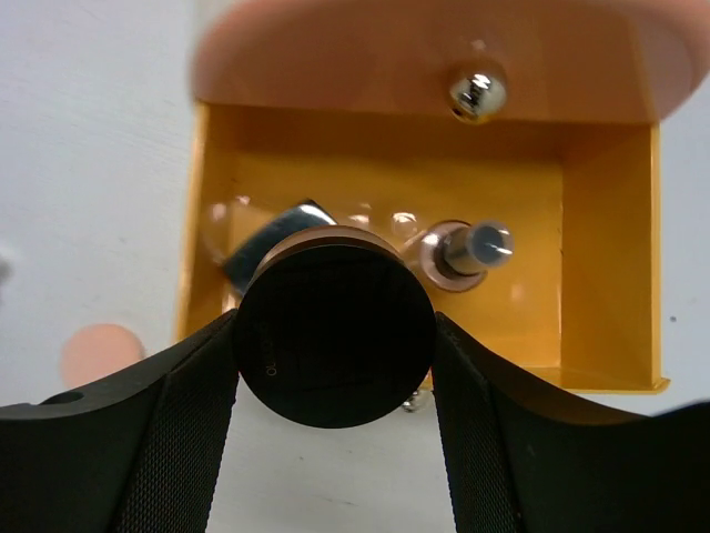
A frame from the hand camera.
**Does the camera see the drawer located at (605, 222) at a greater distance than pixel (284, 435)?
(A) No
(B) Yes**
(A) No

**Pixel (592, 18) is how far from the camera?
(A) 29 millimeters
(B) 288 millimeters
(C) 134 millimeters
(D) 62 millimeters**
(C) 134 millimeters

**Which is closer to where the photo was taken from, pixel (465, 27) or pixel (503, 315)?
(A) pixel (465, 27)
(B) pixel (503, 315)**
(A) pixel (465, 27)

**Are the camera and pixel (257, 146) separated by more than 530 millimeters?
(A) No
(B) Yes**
(A) No

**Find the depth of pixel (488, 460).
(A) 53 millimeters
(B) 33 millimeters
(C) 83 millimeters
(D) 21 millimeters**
(C) 83 millimeters

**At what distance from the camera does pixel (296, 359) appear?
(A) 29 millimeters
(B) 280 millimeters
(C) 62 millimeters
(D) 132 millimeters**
(D) 132 millimeters

